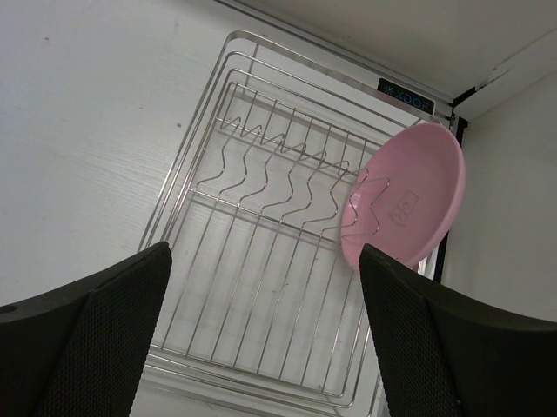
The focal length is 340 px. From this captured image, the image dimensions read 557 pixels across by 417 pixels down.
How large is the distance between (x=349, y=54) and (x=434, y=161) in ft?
0.96

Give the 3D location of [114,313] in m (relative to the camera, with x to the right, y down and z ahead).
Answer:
(-0.048, 0.029, 0.098)

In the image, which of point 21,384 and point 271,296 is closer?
point 21,384

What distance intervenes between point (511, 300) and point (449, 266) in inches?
5.34

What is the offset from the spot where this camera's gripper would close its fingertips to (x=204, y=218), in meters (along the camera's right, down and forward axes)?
(-0.094, -0.010, 0.313)

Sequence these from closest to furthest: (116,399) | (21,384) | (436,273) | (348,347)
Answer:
(21,384) < (116,399) < (348,347) < (436,273)

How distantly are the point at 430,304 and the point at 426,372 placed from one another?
0.055 feet

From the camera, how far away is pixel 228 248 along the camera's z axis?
463 millimetres

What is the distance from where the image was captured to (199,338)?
434 mm

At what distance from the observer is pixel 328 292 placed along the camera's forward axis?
0.48 meters

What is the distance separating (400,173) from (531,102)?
0.916 feet

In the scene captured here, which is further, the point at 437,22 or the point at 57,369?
the point at 437,22

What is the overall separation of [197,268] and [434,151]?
32.1 cm

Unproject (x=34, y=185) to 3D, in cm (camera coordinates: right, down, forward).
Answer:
(-30.4, -3.5, 41.9)

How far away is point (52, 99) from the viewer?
1.450 ft

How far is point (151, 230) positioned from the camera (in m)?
0.44

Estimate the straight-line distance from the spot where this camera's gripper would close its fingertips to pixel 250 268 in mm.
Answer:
322

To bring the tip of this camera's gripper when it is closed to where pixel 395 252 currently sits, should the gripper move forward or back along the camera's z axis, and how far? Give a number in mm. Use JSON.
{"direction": "forward", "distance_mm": 235}

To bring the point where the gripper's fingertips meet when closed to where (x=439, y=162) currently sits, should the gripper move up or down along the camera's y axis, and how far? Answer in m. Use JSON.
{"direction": "up", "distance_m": 0.072}

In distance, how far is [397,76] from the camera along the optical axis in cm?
59.3

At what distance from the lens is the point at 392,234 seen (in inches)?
15.89

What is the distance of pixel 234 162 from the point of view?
485mm

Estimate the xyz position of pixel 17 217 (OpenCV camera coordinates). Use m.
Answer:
(-0.316, 0.005, 0.408)

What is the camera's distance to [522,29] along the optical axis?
1.516 feet

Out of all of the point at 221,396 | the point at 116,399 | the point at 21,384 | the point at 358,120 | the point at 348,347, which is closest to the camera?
the point at 21,384

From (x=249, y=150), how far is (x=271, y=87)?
11.1cm

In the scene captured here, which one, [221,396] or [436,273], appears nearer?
[221,396]
